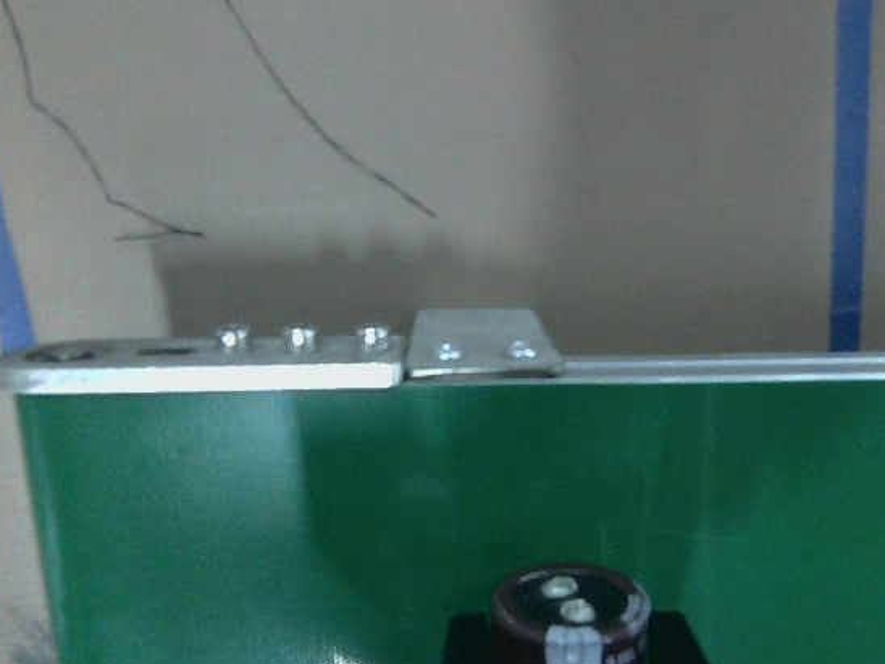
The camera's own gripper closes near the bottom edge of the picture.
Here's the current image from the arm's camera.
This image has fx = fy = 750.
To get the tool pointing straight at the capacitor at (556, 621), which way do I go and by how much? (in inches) 0.1 in left and 0.7 in up
